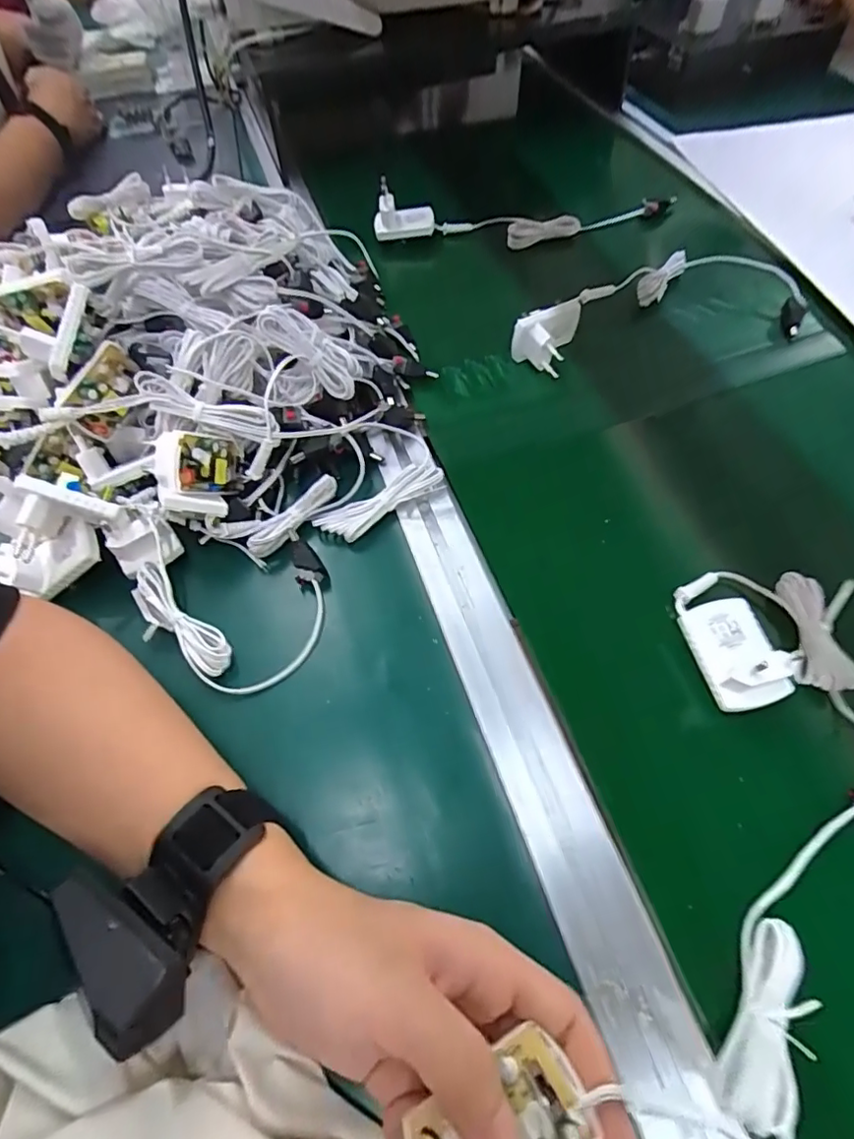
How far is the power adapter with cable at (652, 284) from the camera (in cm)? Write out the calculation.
Edge pixels: (512, 331), (797, 284)
Physical span ≈ 25.1 cm
Apparent span = √((797 - 512)² + (331 - 284)²) = 289 px
Focal length ≈ 560 px
Depth = focal length × physical span / apparent span = 560 × 25.1 / 289 = 48.6 cm
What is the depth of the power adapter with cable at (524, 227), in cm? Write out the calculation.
Edge pixels: (379, 190), (670, 210)
Physical span ≈ 29.6 cm
Apparent span = √((670 - 379)² + (210 - 190)²) = 292 px
Depth = focal length × physical span / apparent span = 560 × 29.6 / 292 = 56.8 cm
